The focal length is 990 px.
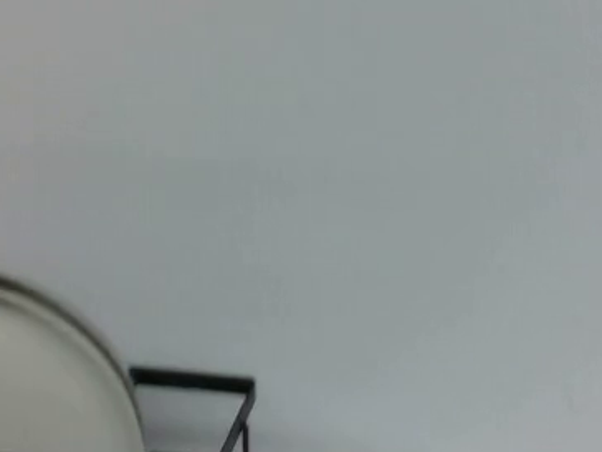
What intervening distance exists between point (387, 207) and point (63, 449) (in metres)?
0.23

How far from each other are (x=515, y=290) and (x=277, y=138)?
0.17 metres

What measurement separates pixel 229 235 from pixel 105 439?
173mm

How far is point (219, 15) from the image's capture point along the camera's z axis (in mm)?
550

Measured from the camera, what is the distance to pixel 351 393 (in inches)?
24.82

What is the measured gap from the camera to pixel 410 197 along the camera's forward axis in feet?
1.87

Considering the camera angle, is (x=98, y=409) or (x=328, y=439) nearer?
(x=98, y=409)

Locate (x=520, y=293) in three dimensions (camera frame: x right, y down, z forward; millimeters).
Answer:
(129, 40, 582)

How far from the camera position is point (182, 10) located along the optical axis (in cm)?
55.2

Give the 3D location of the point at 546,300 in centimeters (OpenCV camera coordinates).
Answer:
(14.4, 4.4, 58.0)

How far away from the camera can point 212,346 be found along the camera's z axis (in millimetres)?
636

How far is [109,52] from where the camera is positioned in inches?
22.32

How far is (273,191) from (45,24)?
0.16 meters

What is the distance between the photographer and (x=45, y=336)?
44.9 centimetres

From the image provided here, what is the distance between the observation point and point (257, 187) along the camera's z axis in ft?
1.92

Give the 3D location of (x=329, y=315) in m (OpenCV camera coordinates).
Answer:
(0.018, 0.055, 0.611)

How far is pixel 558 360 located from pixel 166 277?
0.24 metres

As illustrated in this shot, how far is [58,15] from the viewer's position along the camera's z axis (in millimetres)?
566

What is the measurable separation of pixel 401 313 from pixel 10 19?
0.28 m
